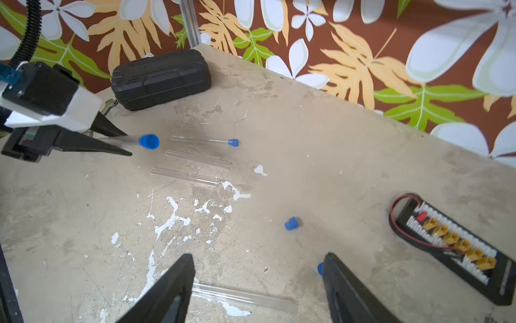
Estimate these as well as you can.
Q: Approach-axis distance from fingertips to the connector board at [458, 251], please. Report lengths in millimeters. A rough figure will do.
A: About 117 mm, forward only.
Q: fingertips to the capped tube at [203, 141], forward component along the tool axis only? Report lengths in millimeters. A rough figure will do.
A: 335 mm along the approach axis.
Q: What's the left-right separation from the fingertips to the loose stopper at [291, 224]? Report lengths in millimeters. A rough figure will do.
A: Roughly 55 mm right.
Q: From the wrist camera, does the connector board at [458, 251] show up left or right of the gripper?
A: It's right for the connector board at [458, 251].
Q: How much lateral travel brings the tool tip in line with the capped tube at [203, 141]? Report lengths in millimeters. A rough figure will do.
A: Approximately 128 mm left.
